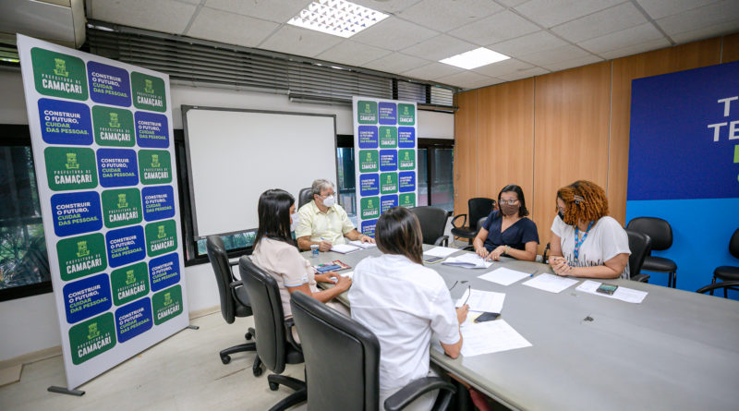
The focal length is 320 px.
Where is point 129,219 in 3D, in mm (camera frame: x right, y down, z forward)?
(-1988, 115, 2693)

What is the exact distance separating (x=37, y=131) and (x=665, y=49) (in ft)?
19.0

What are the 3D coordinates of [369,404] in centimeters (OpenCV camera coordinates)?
(0, 68, 110)

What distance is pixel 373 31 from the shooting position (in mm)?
3014

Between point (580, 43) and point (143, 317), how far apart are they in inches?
197

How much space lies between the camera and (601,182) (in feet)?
13.8

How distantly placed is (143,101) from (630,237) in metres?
4.00

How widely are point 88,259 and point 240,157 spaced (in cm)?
162

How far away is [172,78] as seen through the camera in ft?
10.3

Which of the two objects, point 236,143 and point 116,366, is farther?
point 236,143

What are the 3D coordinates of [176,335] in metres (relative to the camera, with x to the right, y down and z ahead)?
(-1.83, 1.23, 3.08)

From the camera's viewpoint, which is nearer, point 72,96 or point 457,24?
point 72,96

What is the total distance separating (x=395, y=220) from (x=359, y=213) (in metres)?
3.14

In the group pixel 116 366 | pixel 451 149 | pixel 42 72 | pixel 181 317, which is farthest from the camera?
pixel 451 149

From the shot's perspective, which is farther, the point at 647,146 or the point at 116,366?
the point at 647,146

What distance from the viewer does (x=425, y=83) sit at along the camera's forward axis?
5082mm

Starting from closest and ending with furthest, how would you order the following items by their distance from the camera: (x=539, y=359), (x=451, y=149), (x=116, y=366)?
(x=539, y=359)
(x=116, y=366)
(x=451, y=149)

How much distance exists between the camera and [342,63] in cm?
401

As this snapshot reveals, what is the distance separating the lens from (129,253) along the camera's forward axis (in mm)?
2709

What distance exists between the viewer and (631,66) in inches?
152

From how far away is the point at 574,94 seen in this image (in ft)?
14.3

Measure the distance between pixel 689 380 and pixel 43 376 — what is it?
3909 mm

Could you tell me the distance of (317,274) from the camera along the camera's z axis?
223 centimetres
